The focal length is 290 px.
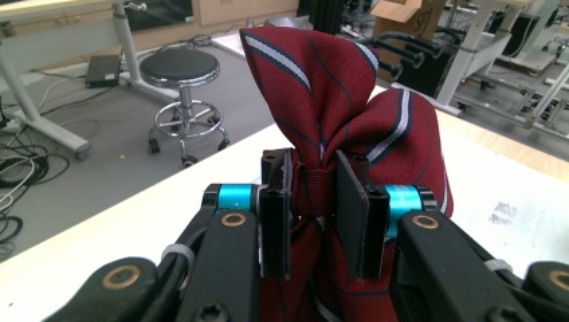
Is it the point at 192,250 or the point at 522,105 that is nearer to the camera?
the point at 192,250

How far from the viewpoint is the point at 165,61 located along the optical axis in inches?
46.45

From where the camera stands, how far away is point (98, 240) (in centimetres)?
31.4

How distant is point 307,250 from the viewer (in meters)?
0.090

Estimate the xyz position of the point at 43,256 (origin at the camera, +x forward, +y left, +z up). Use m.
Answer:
(0.296, 0.246, -0.100)

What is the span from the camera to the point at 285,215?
7.3cm

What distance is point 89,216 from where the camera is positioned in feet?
3.567

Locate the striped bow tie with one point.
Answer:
(336, 113)

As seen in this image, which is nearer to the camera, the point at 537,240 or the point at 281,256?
the point at 281,256

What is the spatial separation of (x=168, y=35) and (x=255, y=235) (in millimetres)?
2737

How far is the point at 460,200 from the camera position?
1.266 feet

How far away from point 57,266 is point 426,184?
34.5cm

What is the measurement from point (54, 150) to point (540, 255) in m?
1.689

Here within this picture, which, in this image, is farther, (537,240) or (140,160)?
(140,160)

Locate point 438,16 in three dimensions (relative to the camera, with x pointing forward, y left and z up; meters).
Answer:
(2.134, -1.145, 1.059)

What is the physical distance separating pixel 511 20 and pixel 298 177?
2.806 meters

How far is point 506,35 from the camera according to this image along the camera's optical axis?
2.072 metres

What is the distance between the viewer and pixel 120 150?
4.509ft
